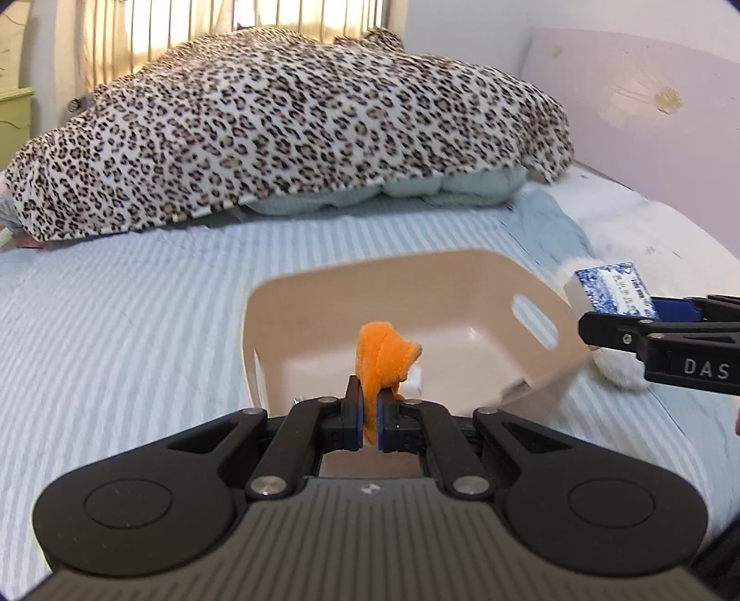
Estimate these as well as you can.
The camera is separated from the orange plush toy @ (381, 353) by thirteen centimetres.
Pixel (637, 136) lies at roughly seventy-four centimetres from the camera.
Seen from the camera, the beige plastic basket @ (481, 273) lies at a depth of forty centimetres.
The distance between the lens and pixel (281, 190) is sixty-four centimetres.
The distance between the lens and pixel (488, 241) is sixty-six centimetres.
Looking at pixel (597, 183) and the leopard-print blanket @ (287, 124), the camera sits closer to the leopard-print blanket @ (287, 124).
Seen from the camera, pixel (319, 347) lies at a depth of thirty-nine centimetres.
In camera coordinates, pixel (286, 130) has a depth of fifty-eight centimetres.
